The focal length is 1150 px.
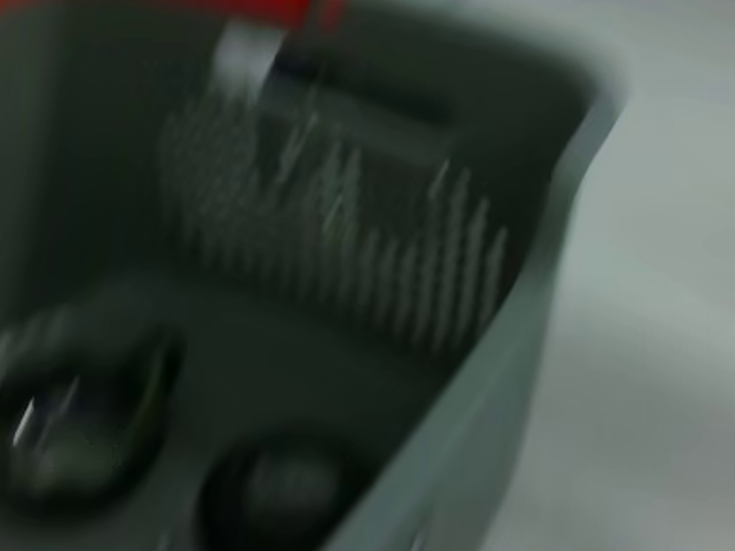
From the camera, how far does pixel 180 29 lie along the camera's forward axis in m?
0.480

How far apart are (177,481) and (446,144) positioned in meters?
0.175

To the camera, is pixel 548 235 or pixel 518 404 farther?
pixel 518 404

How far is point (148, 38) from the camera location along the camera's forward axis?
48.6 cm

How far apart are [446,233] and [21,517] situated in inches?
8.04

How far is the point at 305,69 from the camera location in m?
0.469

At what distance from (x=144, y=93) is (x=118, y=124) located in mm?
20

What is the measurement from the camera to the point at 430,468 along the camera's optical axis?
0.291 m

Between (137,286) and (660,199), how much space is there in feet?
0.928

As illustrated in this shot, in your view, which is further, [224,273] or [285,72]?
[224,273]

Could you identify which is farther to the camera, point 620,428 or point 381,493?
point 620,428

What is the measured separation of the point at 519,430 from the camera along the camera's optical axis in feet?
1.448

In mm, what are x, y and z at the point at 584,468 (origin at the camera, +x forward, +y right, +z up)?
(487, 91, -81)

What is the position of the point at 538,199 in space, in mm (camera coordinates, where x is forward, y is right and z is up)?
(441, 65, 29)

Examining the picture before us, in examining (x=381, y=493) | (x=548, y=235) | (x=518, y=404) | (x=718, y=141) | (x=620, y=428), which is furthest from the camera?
(x=718, y=141)

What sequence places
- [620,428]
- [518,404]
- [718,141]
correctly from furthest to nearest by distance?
[718,141] > [620,428] > [518,404]

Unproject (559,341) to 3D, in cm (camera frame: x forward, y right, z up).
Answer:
(54.2, 9.0, -3.1)

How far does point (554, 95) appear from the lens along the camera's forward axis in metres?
0.410

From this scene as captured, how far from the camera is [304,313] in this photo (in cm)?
54.3

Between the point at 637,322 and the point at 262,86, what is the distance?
21.3 centimetres

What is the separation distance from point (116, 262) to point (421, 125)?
0.182 m

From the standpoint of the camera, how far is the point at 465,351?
1.665 ft

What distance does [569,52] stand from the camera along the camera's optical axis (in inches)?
15.57
